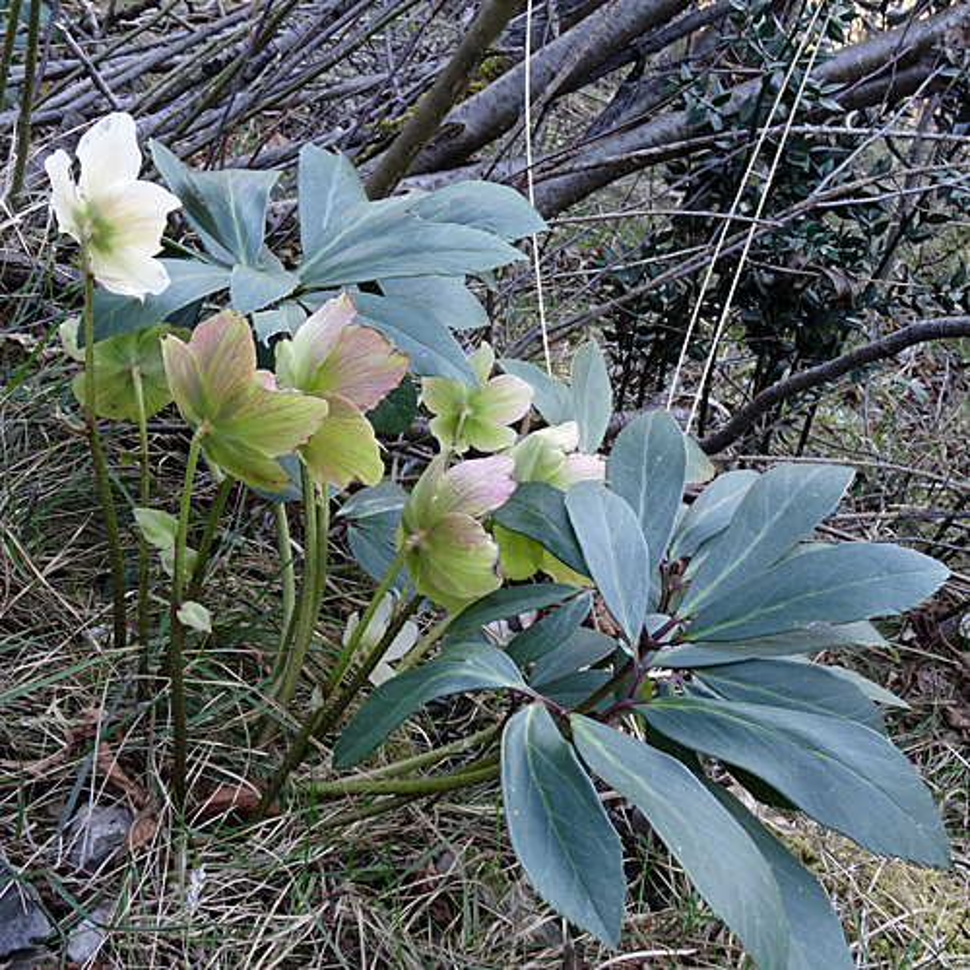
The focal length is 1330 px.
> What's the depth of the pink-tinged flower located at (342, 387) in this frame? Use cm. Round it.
57 centimetres, roughly.
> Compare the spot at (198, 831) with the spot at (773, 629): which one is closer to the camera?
the spot at (773, 629)
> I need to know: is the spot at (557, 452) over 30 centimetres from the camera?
Yep.
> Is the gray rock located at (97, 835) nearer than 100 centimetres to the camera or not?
Yep.
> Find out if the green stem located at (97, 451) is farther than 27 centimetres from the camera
Yep.
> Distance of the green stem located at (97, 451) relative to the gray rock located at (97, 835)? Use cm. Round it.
Around 20 centimetres.
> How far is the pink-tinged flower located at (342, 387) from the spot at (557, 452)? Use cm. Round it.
They're about 12 centimetres apart.
